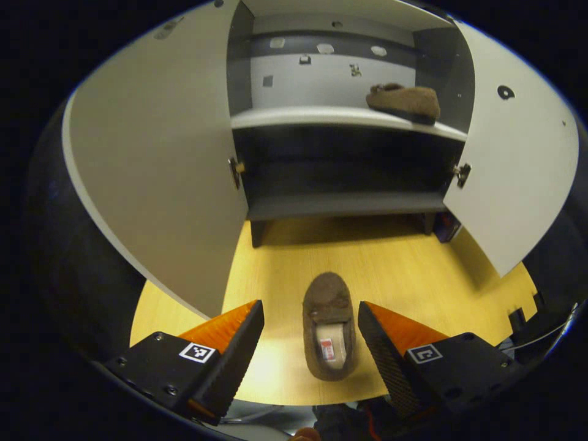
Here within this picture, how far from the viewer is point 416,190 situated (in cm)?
39.6

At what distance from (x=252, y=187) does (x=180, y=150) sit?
0.935 ft

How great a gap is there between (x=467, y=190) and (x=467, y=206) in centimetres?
3.4

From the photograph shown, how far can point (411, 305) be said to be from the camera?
0.319 m

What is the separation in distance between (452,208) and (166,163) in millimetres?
480

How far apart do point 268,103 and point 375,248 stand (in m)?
0.509

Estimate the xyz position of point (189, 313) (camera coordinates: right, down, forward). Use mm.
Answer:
(-253, 244, 367)

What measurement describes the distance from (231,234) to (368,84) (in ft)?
1.732

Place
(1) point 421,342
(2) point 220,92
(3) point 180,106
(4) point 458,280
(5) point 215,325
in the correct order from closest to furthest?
1. (1) point 421,342
2. (5) point 215,325
3. (3) point 180,106
4. (2) point 220,92
5. (4) point 458,280

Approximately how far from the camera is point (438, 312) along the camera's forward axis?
28.9 centimetres

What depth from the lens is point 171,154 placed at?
0.146 m

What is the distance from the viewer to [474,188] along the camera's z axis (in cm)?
24.0

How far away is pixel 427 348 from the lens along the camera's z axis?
55mm

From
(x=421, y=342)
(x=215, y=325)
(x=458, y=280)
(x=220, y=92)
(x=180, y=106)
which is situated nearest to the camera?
(x=421, y=342)

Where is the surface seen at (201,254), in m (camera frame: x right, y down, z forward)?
(-0.107, 0.044, 0.206)

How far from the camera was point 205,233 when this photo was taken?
21.8cm

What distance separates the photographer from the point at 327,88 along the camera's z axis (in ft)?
1.291

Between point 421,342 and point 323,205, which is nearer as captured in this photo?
point 421,342

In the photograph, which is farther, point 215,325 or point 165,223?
point 165,223

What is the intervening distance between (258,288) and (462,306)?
47.8 cm

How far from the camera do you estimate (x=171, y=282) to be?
5.65 inches

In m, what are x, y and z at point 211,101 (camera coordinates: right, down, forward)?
(-0.110, -0.171, 0.191)

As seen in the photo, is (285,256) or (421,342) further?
(285,256)
